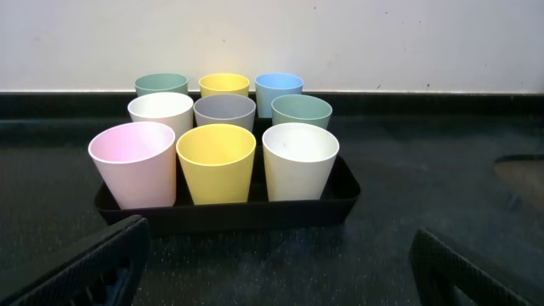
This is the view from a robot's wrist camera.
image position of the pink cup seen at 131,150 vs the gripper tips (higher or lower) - Higher
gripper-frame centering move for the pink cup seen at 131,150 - Left: 15.2 cm; down: 4.9 cm
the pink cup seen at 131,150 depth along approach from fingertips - 17.6 cm
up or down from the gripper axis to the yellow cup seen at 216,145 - Down
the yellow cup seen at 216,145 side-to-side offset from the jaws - Left: 6.6 cm
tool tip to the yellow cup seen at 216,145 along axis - 19.5 cm
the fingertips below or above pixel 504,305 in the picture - Above
